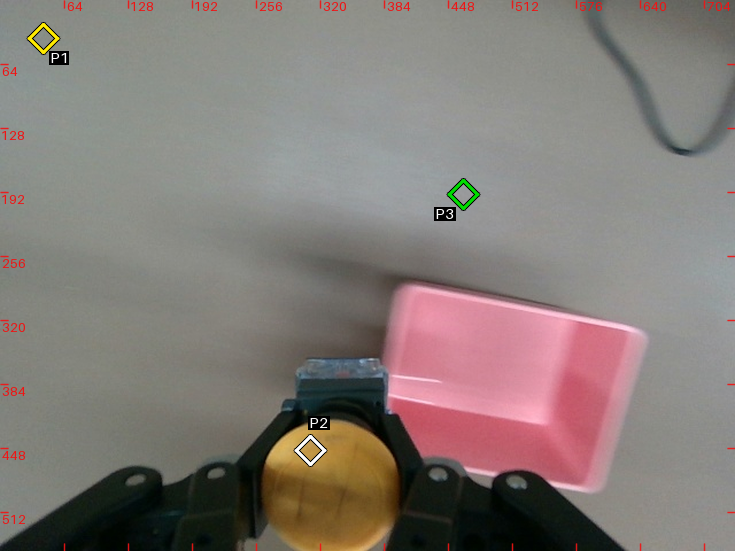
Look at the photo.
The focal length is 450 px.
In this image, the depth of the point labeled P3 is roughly 319 millimetres.
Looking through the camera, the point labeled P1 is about 303 millimetres away.
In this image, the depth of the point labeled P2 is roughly 122 millimetres.
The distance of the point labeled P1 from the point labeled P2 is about 348 millimetres.
